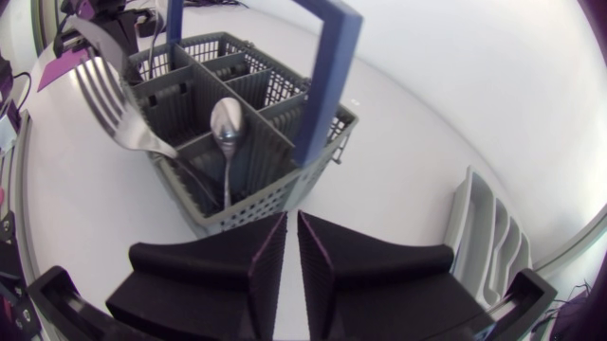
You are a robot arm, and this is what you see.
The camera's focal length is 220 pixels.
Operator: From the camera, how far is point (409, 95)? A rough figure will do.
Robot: about 55 centimeters
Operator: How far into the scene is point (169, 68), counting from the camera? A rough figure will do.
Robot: about 22 centimeters
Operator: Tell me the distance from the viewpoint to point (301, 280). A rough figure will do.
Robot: about 19 centimeters
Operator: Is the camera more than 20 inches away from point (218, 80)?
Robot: nope
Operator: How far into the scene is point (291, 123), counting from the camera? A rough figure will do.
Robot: about 19 centimeters
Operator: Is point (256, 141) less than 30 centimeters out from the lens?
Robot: yep
